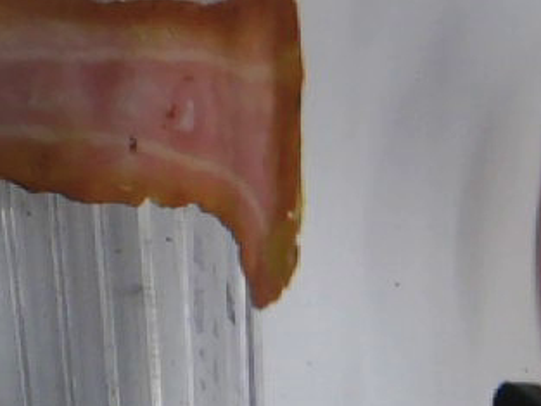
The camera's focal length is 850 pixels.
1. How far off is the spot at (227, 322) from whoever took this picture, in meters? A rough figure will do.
0.22 meters from the camera.
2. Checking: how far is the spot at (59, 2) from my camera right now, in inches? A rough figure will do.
Roughly 7 inches.
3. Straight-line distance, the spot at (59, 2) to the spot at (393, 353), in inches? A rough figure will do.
Somewhere around 5 inches.
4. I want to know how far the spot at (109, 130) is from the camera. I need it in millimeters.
The camera is 190 millimeters from the spot at (109, 130).
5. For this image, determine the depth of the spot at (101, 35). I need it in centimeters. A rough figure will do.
19 centimeters, roughly.
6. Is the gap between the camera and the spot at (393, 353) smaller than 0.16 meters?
No
